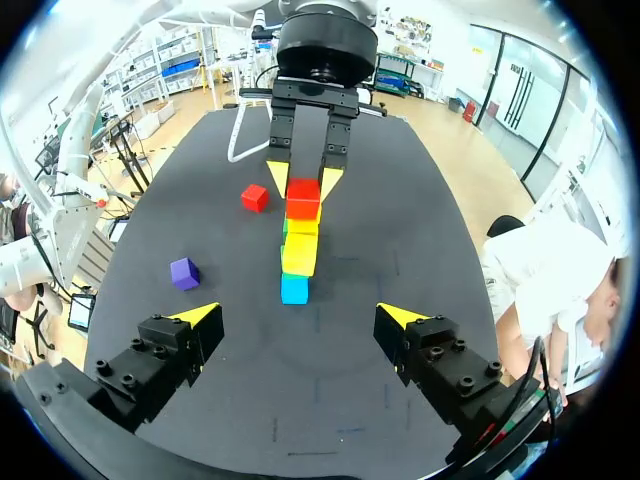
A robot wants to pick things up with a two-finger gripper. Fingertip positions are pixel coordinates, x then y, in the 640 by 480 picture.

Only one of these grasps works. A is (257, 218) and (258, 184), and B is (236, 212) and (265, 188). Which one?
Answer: B

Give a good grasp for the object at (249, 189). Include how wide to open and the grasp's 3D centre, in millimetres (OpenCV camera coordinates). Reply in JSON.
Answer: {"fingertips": [[238, 194], [272, 212]], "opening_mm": 75, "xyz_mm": [-84, -49, 335]}

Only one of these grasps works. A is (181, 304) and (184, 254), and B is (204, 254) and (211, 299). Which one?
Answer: A

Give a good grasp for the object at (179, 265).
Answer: [[183, 256], [190, 301]]

